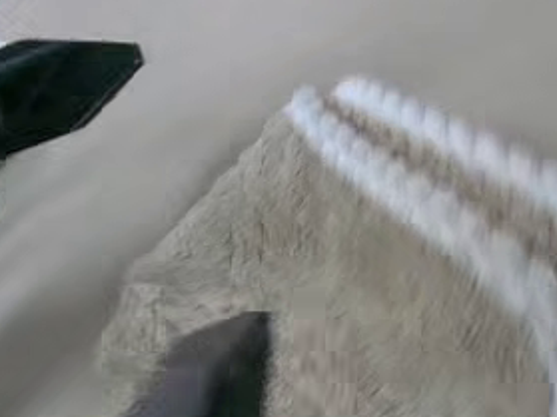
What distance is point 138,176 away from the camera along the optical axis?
331 mm

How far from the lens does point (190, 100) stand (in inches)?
13.85

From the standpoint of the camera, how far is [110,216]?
32.4 centimetres

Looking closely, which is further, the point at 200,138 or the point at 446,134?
the point at 200,138

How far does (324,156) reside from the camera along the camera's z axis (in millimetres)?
241

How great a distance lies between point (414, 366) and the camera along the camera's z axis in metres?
0.173

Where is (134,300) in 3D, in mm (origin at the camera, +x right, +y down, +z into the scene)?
(-48, 31, 269)

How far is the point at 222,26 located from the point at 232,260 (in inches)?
7.05

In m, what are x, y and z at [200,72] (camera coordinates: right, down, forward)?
(-0.035, -0.061, 0.367)

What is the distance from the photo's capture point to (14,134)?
238 mm

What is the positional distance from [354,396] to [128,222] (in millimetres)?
158

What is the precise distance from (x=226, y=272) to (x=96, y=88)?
2.61 inches

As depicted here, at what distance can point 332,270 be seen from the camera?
213 millimetres

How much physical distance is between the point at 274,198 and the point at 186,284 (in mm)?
40

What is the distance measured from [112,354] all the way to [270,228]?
71mm

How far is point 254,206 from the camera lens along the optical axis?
251 millimetres

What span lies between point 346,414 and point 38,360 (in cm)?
15.4

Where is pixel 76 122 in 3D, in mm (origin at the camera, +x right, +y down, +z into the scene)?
(-59, -25, 240)

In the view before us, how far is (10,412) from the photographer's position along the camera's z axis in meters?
0.279
